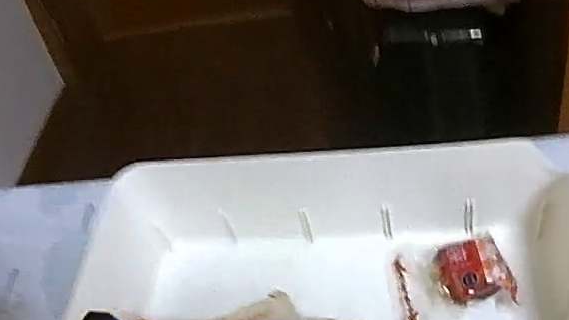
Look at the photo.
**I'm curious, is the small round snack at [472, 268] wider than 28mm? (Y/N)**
Y

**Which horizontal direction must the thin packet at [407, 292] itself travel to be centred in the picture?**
Left

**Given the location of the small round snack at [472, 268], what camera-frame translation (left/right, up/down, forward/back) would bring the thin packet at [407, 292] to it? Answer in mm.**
Right by 40mm, up by 22mm, back by 27mm

